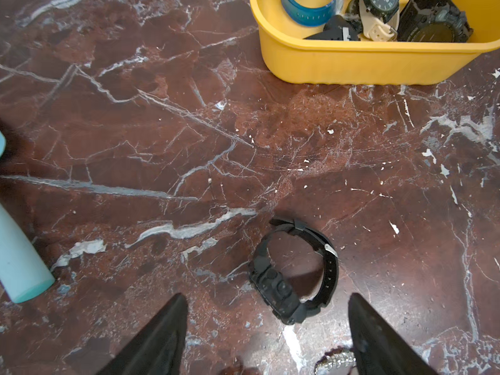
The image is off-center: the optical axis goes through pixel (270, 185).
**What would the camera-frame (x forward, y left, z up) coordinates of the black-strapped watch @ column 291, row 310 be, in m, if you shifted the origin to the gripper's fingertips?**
0.057, -0.015, -0.034

